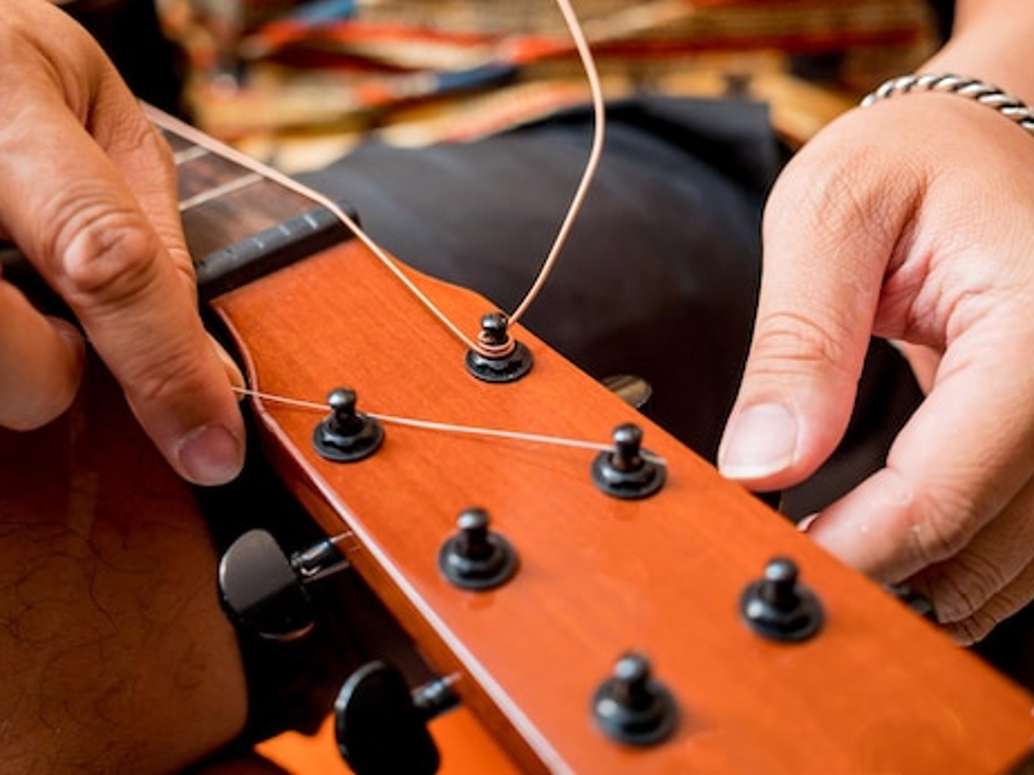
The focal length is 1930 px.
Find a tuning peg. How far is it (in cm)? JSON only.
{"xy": [274, 583], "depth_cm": 33.1}
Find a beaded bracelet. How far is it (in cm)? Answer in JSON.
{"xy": [999, 106], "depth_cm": 40.4}
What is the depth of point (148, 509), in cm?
38.2
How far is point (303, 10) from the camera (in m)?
0.535
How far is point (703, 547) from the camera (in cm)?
31.7
